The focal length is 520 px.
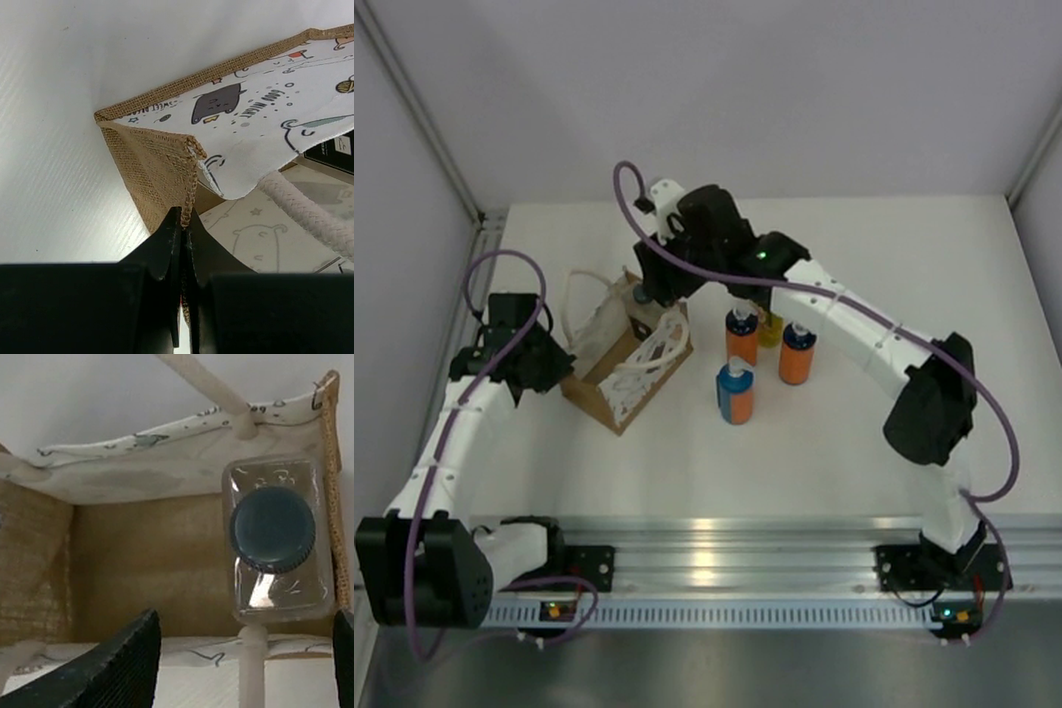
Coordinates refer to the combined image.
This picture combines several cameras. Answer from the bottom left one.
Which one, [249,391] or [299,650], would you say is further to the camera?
[249,391]

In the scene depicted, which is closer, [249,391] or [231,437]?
[231,437]

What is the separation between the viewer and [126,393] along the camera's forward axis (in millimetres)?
442

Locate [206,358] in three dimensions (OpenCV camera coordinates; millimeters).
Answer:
(25, -141, 427)

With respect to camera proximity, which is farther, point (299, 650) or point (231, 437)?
point (231, 437)

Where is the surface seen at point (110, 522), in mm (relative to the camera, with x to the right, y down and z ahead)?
(-50, -6, 414)

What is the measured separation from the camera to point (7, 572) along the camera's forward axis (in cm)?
33.4

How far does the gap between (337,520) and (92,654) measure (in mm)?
142

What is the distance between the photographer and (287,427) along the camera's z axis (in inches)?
10.28

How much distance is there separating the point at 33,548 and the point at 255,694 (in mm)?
214

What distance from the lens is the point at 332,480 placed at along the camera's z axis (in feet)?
0.725

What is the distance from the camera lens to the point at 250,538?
206 millimetres

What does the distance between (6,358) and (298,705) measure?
1.250 ft

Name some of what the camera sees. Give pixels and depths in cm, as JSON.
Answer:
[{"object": "flat bottle", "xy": [274, 542], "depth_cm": 20.3}]

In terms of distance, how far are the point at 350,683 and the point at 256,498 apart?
10.7 centimetres

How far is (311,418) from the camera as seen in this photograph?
0.810 feet

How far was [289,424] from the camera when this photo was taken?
257mm

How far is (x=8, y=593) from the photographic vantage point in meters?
0.334
